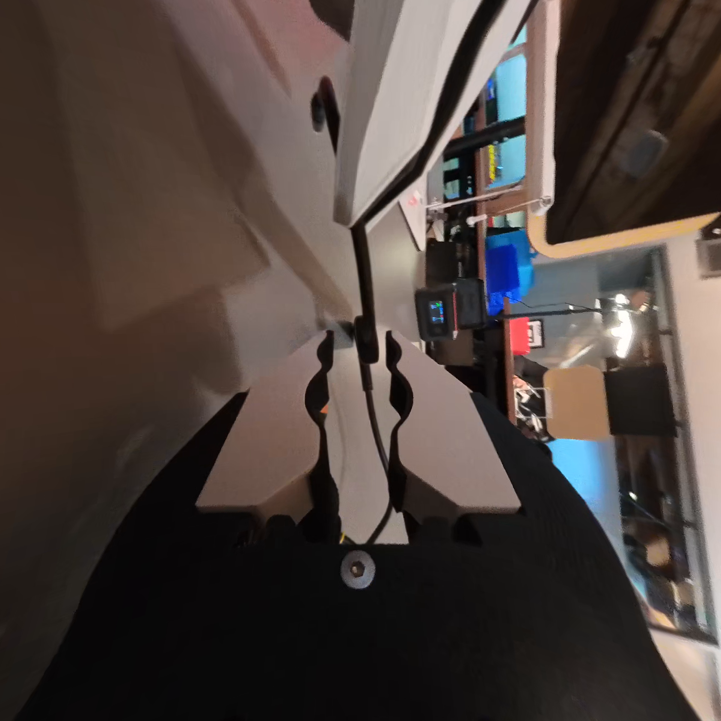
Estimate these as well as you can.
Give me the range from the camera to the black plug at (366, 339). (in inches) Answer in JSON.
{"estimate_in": 5.6}
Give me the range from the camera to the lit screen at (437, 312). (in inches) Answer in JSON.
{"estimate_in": 16.6}
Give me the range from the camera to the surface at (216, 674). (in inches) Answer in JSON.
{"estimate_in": 1.6}
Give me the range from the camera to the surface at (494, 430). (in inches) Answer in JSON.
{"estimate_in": 3.2}
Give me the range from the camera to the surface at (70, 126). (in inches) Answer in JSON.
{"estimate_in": 3.3}
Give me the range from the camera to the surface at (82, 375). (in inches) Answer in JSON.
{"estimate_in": 3.4}
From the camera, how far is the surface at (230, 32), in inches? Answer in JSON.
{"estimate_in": 5.5}
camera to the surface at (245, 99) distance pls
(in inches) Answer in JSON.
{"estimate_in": 5.7}
